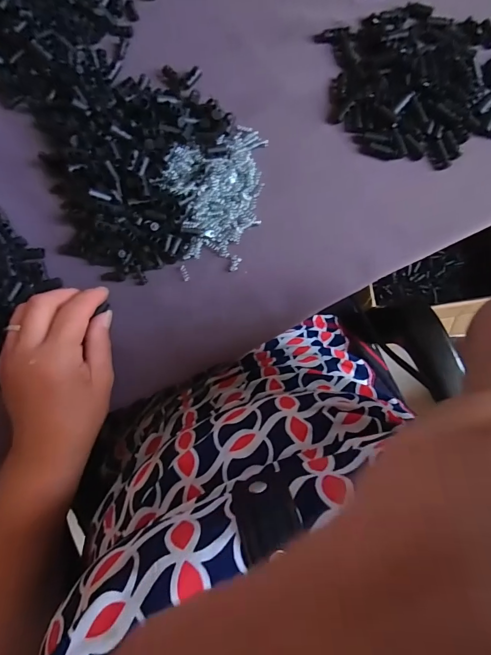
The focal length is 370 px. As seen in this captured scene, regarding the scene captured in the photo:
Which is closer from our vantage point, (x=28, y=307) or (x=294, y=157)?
(x=28, y=307)

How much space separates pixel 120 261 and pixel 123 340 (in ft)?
0.216

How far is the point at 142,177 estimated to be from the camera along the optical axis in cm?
30.5

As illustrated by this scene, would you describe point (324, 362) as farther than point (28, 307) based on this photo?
Yes

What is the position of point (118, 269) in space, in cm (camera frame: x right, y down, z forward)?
(-10.7, -4.9, 31.3)

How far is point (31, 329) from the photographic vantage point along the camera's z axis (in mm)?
257

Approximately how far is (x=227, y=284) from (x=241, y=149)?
119mm

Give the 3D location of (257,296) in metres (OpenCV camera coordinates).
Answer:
(0.010, -0.026, 0.314)

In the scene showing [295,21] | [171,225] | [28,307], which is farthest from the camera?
[295,21]

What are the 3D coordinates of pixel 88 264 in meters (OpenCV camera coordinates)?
(-0.136, -0.055, 0.319)

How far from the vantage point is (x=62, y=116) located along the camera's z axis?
0.316m

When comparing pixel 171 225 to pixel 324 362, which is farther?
pixel 324 362

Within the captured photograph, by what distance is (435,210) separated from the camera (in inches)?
12.77

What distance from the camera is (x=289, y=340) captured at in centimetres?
38.0

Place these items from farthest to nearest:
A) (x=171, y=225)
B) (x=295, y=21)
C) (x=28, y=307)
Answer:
(x=295, y=21), (x=171, y=225), (x=28, y=307)

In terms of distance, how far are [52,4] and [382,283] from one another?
63.0 centimetres

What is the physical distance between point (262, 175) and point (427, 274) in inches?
21.06

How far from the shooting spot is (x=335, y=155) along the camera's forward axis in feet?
1.066

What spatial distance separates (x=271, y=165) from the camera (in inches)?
12.75

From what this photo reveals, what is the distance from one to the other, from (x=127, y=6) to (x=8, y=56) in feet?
0.381

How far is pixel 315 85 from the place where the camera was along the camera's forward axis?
332mm

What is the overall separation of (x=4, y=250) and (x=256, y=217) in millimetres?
216

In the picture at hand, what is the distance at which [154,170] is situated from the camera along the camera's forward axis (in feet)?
1.017
